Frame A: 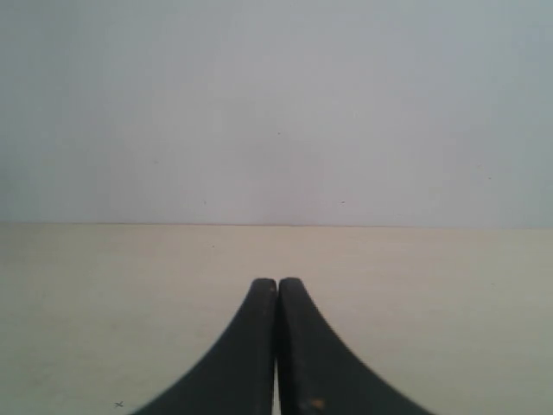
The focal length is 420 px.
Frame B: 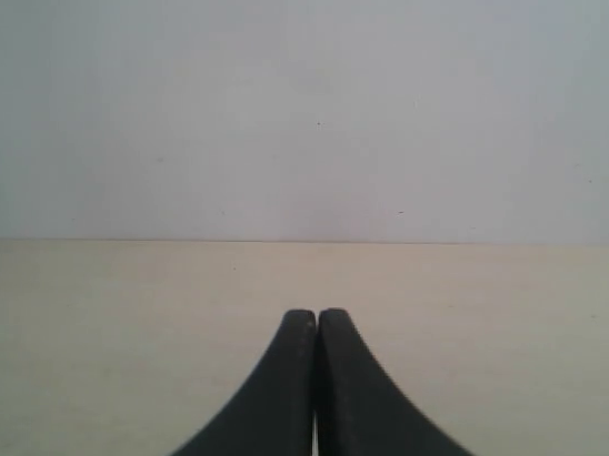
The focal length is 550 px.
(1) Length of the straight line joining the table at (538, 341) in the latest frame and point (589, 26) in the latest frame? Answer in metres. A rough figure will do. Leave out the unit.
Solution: 0.31
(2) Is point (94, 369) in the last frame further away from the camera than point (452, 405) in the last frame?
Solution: Yes.
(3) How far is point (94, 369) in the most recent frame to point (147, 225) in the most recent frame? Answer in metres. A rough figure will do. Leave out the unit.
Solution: 0.29
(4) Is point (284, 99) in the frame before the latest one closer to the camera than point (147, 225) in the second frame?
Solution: Yes.
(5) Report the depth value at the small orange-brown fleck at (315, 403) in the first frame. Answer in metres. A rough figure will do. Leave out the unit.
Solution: 0.06
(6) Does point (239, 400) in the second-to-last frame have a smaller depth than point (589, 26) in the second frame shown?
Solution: Yes.
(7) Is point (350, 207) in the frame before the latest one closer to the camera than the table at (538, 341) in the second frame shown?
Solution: No.
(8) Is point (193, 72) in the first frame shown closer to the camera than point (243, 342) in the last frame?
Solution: No.
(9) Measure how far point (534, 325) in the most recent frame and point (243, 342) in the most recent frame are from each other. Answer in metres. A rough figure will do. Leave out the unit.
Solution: 0.28
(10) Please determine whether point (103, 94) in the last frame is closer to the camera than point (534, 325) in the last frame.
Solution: No.
